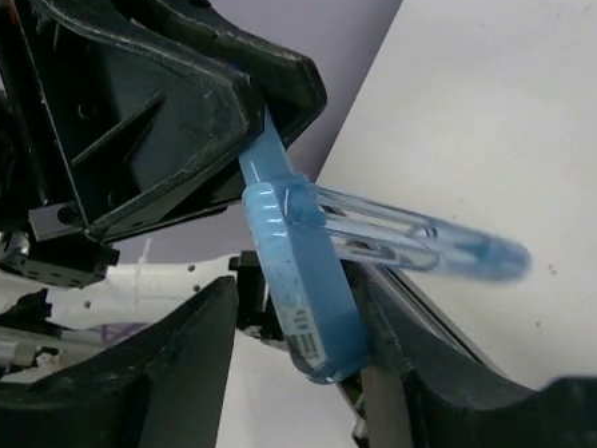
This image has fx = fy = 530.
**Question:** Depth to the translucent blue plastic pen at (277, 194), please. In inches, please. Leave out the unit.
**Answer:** 4.6

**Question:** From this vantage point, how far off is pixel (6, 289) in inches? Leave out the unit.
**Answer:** 16.7

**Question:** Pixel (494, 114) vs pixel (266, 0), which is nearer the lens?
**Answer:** pixel (494, 114)

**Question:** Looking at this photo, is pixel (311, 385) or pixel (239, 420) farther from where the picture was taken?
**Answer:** pixel (239, 420)

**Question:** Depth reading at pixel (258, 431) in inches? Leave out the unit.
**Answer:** 26.4

